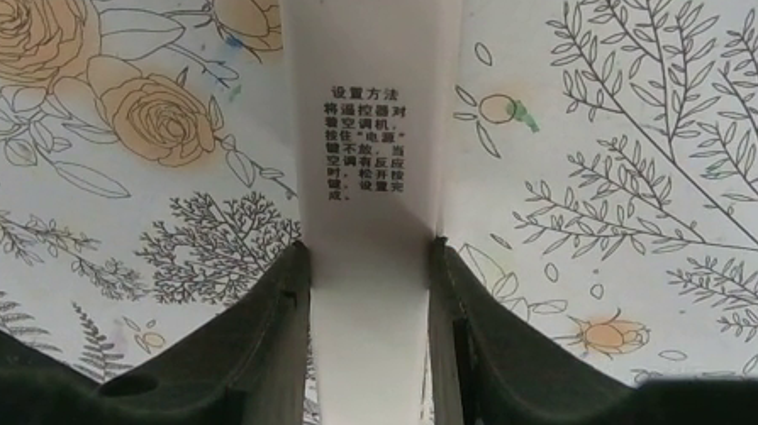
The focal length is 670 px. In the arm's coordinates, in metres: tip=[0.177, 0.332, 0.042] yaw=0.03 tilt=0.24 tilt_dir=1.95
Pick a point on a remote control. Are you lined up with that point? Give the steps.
Remote control: pixel (373, 66)
Going straight down, the gripper lands at: (372, 260)
Gap right in the picture ≈ 0.001 m
Gap up in the picture ≈ 0.050 m
Picture right, in the arm's axes = (cos(yaw), sin(yaw)) = (cos(0.03), sin(0.03)) = (1.000, 0.030)
Picture up, in the arm's axes = (-sin(yaw), cos(yaw)) = (-0.030, 1.000)
Move = gap right × picture right + gap up × picture up = 0.001 × (1.000, 0.030) + 0.050 × (-0.030, 1.000) = (-0.001, 0.050) m
New position = tip + move = (0.177, 0.332) + (-0.001, 0.050) = (0.176, 0.382) m
Distance to move = √((-0.001)² + 0.050²) = 0.050 m
Lined up (within 0.02 m)? 0.050 ≥ 0.02, so no
